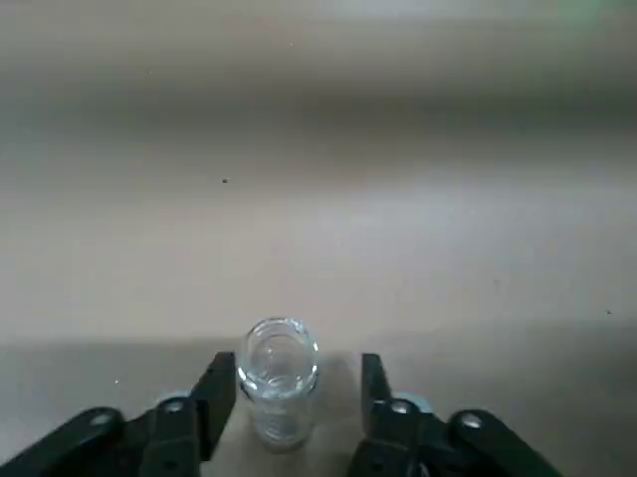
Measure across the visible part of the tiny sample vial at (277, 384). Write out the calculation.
True size: about 2.5 cm
Edge pixels: (239, 384), (316, 384)
Size in pixels = 316 - 239 = 77 px
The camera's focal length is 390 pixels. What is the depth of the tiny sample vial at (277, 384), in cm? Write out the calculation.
Depth = focal length * true size / size in pixels = 390 * 2.5 / 77 = 12.7 cm
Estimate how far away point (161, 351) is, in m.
0.183
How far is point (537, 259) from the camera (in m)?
0.220
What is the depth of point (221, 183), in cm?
24.4
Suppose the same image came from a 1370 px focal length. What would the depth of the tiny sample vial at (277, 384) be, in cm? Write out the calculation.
Depth = focal length * true size / size in pixels = 1370 * 2.5 / 77 = 44.5 cm
